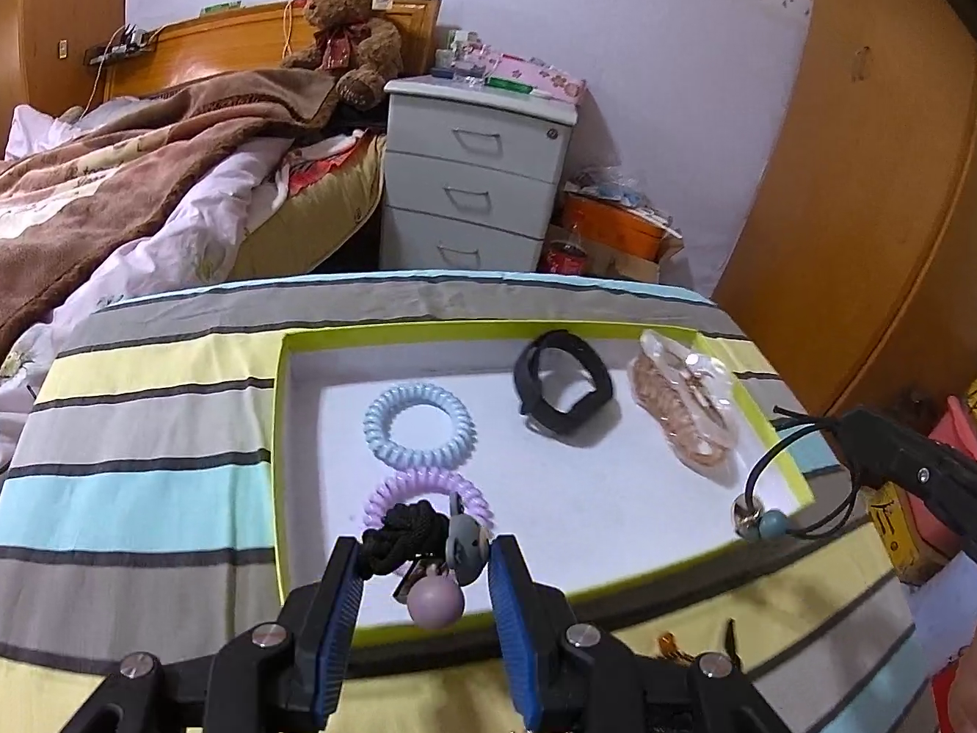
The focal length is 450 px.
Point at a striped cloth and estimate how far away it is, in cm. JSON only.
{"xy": [134, 535], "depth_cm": 17.2}
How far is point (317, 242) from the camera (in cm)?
80.2
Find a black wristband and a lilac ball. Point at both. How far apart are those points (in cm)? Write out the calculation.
Black wristband: pixel (562, 422), depth ≈ 22.3 cm
Lilac ball: pixel (436, 598), depth ≈ 10.9 cm
Offset across the image ≈ 8.2 cm
Depth offset = 22.3 - 10.9 = 11.4 cm
Distance = √(offset across the image² + depth offset²) = √(8.2² + 11.4²) = 14.0 cm
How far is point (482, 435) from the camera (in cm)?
22.9
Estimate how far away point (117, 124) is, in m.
0.771
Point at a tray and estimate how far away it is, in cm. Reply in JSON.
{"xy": [603, 509], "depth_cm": 20.8}
